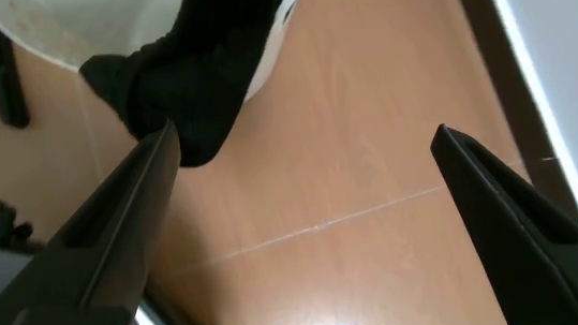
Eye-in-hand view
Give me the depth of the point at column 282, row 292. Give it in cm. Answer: 67.7
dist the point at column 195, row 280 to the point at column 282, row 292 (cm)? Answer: 16.9
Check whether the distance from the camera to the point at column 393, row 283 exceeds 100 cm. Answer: No.
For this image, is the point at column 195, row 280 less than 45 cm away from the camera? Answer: No.
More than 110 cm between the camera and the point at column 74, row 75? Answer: No.
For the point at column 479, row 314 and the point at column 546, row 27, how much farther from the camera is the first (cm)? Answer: 10.3
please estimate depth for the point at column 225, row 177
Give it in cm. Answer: 69.8
